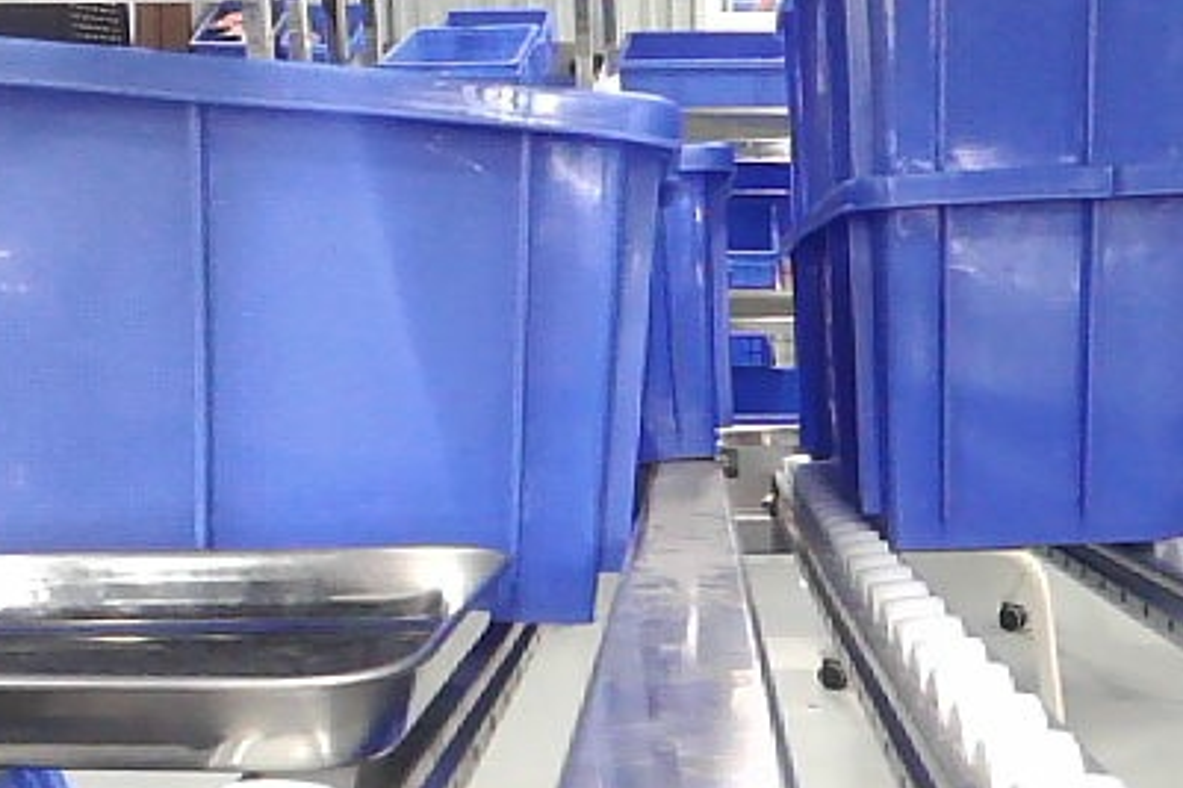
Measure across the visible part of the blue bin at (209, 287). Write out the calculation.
True span ≈ 15.1 cm
Opposite edges: (187, 547), (229, 62)
Span in the image = √((229 - 187)² + (547 - 62)²) = 487 px
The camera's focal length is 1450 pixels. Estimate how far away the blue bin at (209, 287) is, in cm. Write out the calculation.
Distance = focal length × true span / span in the image = 1450 × 15.1 / 487 = 45.0 cm
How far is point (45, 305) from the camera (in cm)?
46.2
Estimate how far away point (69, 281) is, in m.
0.461
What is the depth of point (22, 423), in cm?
46.9
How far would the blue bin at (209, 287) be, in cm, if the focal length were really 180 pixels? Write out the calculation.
Distance = focal length × true span / span in the image = 180 × 15.1 / 487 = 5.6 cm
